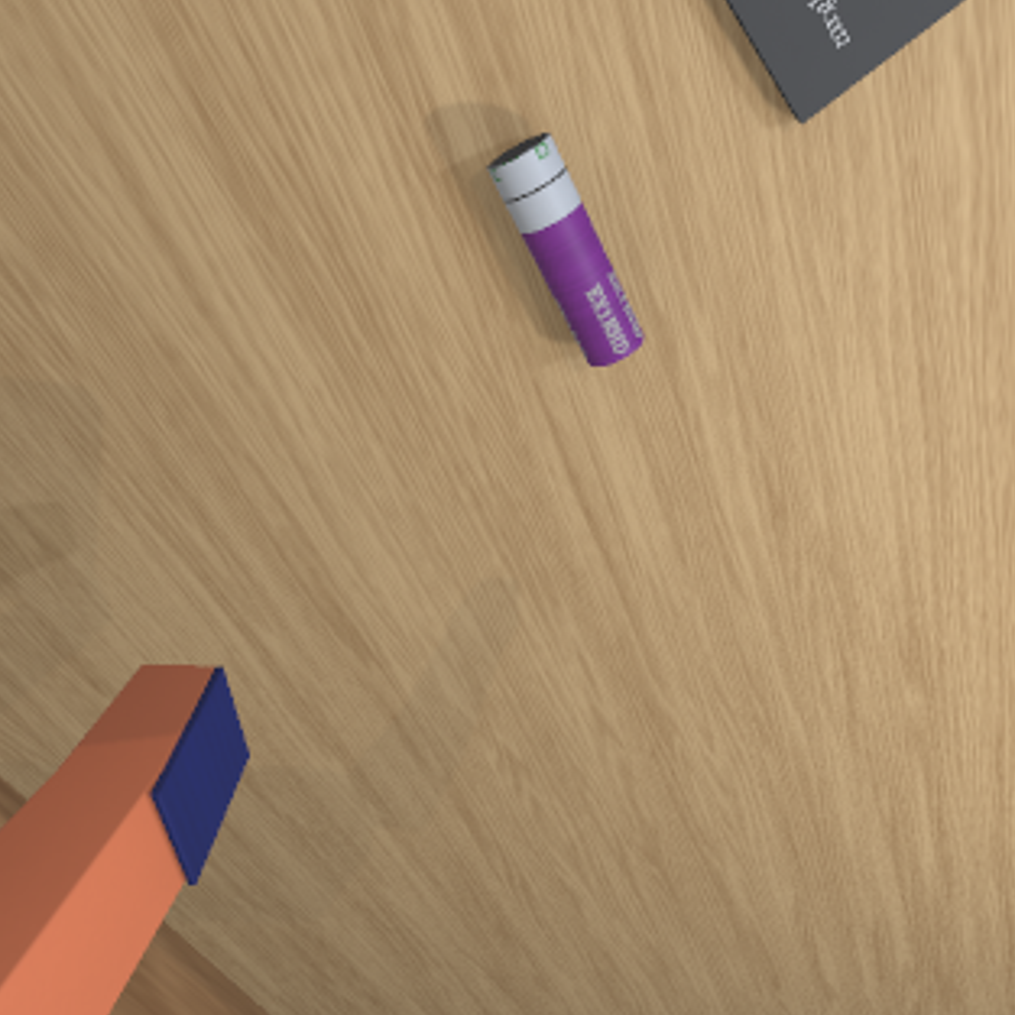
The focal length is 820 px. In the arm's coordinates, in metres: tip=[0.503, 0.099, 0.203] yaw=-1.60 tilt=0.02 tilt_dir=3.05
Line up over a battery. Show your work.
Battery: pixel (565, 251)
Spot straight below the gripper: (605, 239)
Error right in the picture: about -0.013 m
Error up in the picture: about 0.003 m
Picture right, in the arm's axes = (cos(yaw), sin(yaw)) = (cos(-1.60), sin(-1.60)) = (-0.029, -1.000)
Picture up, in the arm's axes = (-sin(yaw), cos(yaw)) = (1.000, -0.029)
Move = error right * picture right + error up * picture up = -0.013 * (-0.029, -1.000) + 0.003 * (1.000, -0.029) = (0.003, 0.013) m
Target = tip + move = (0.503, 0.099) + (0.003, 0.013) = (0.506, 0.112) m
Distance to move = sqrt(0.003^2 + 0.013^2) = 0.013 m
Lined up before moving (within 0.02 m)? 0.013 < 0.02, so yes
